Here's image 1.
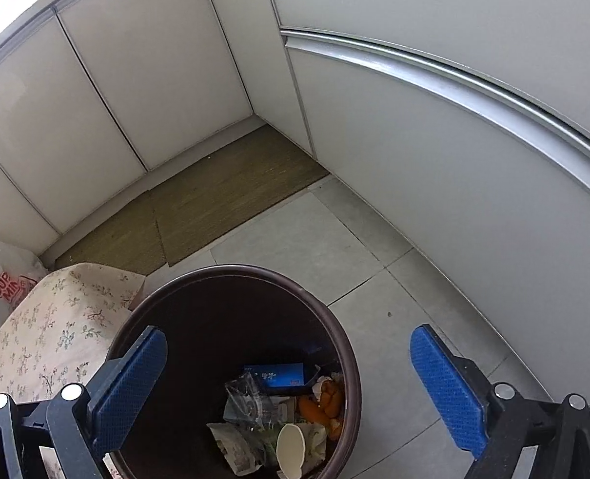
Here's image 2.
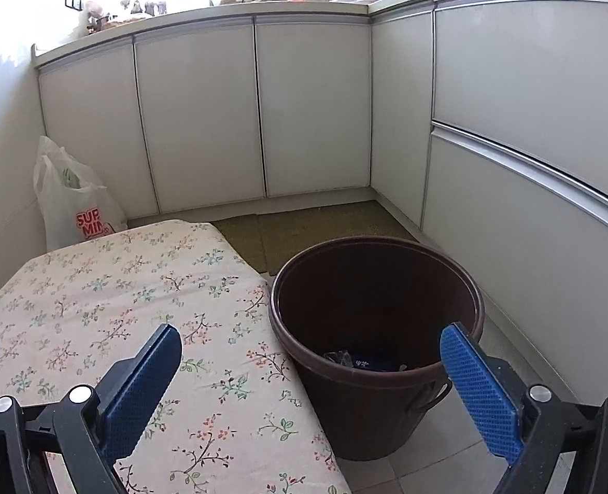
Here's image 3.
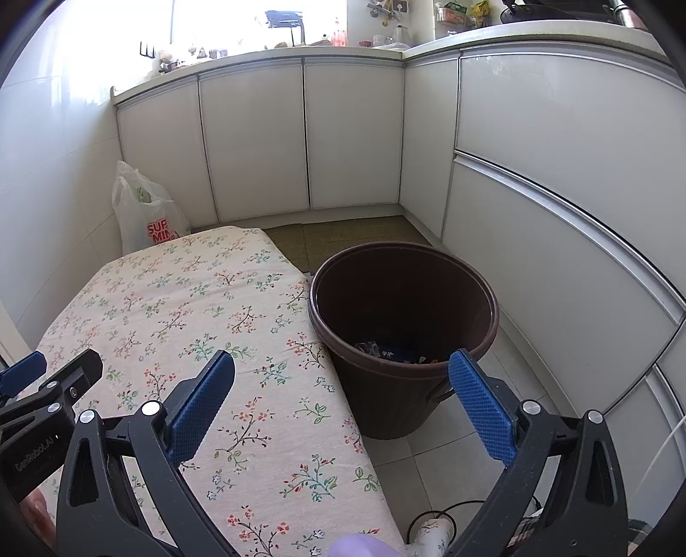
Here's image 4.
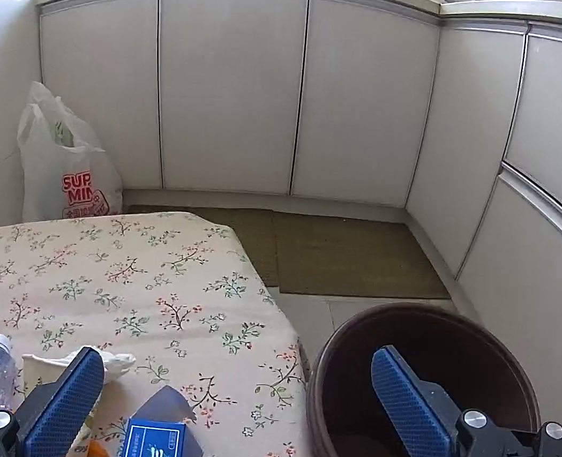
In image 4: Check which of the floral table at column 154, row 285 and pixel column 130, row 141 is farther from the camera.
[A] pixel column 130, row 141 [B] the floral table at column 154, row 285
A
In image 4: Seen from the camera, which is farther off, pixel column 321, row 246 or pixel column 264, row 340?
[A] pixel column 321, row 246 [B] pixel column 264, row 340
A
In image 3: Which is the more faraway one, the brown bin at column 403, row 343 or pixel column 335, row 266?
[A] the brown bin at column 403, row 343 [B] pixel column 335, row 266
A
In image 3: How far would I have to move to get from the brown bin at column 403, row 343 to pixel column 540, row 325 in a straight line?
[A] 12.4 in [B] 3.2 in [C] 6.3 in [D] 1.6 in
A
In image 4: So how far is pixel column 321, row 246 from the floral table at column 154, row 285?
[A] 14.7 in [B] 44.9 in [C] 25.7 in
C
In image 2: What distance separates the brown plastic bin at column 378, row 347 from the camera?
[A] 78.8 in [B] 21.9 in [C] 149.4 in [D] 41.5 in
B
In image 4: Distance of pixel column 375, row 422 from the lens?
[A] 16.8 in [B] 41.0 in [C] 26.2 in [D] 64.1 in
A
